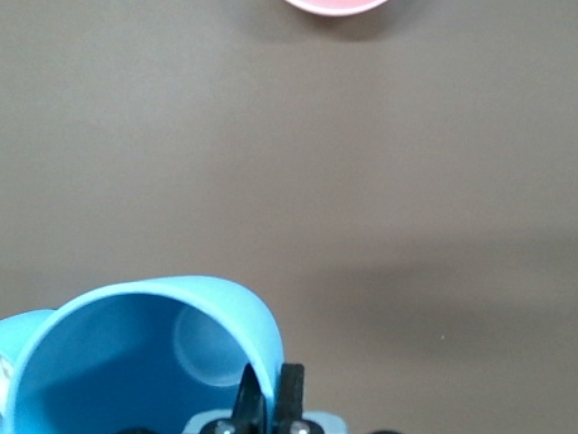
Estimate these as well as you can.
the camera and the point at (410,43) more than 270 millimetres apart?
=> yes
what depth is the point at (243,341) at
=> approximately 142 millimetres
How far back from the lens is the point at (453,89)?
=> approximately 401 millimetres
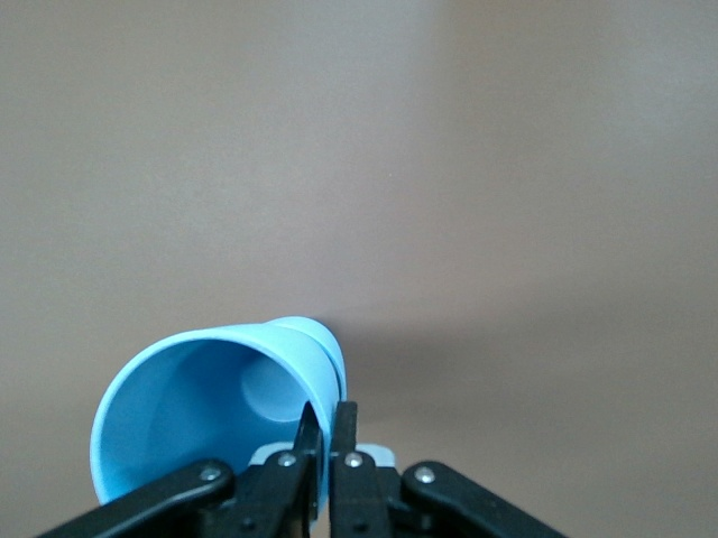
the camera and the point at (493,326) more than 500 millimetres apart?
=> no
what depth is the point at (230,336) at
=> approximately 144 millimetres
How far back from the lens is the point at (215,105)?
=> approximately 338 millimetres
